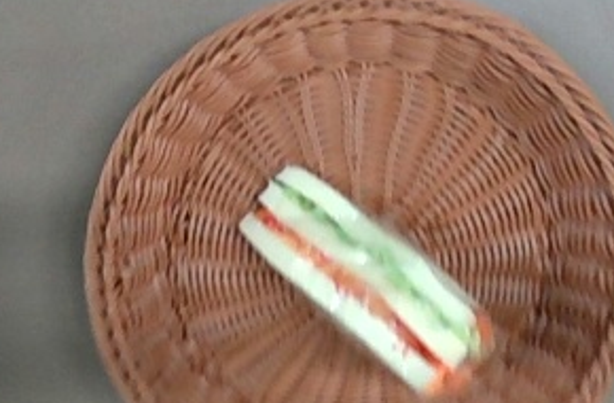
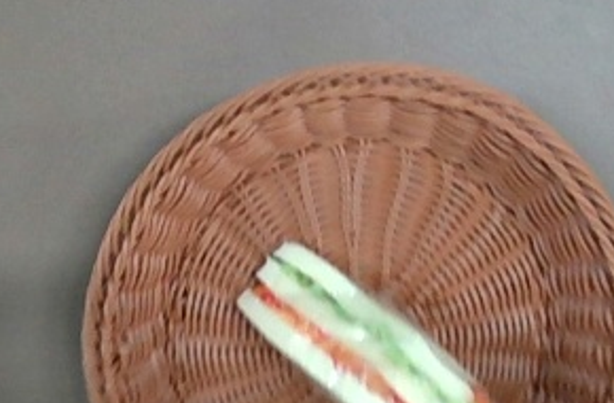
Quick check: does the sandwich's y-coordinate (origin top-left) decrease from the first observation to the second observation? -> No
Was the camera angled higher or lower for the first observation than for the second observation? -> Lower
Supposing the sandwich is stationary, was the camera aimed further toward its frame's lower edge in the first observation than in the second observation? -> Yes
